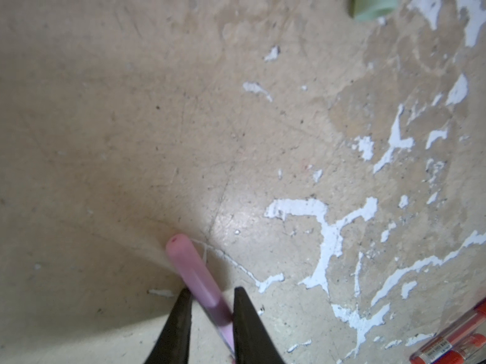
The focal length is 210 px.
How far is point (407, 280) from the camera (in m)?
0.15
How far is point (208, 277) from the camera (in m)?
0.09
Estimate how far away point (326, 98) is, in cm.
8.8
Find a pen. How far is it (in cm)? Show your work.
Pixel: (193, 272)
Opposite edges: (194, 296), (216, 283)
Apparent size = sqrt((216 - 194)**2 + (296 - 283)**2) = 26 px
Actual size ~ 1.1 cm
Depth = focal length * actual size / apparent size = 210 * 1.1 / 26 = 8.9 cm
